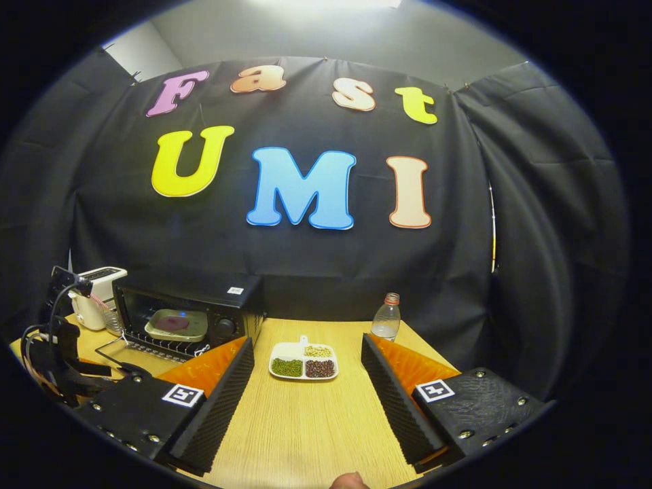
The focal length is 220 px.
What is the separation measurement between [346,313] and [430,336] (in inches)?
15.01

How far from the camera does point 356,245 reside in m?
0.684

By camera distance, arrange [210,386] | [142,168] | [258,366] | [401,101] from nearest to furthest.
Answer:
[210,386], [258,366], [142,168], [401,101]

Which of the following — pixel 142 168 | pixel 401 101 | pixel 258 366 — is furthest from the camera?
pixel 401 101

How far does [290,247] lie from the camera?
658 millimetres

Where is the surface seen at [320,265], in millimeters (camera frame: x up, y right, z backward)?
(-73, -15, -672)

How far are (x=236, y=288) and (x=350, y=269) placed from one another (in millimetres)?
371

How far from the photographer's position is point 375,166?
0.686 metres

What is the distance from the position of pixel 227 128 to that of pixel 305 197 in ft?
1.365

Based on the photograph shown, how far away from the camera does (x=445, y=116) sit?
2.414 ft

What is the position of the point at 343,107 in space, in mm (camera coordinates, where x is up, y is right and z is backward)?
(585, 84, -669)

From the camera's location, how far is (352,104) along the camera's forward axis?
678 millimetres

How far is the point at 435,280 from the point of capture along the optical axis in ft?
2.397

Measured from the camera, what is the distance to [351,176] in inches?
26.58

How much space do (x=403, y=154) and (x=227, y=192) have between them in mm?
634

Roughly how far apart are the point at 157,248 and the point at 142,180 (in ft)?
1.012

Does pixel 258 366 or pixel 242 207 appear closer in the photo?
pixel 258 366

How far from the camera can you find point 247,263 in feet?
2.108

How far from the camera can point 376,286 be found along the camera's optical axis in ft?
2.300

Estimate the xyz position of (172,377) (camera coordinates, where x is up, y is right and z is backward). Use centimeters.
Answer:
(-7.6, -7.4, -6.8)

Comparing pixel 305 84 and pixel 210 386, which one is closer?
pixel 210 386

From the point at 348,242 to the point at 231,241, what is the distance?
367 mm
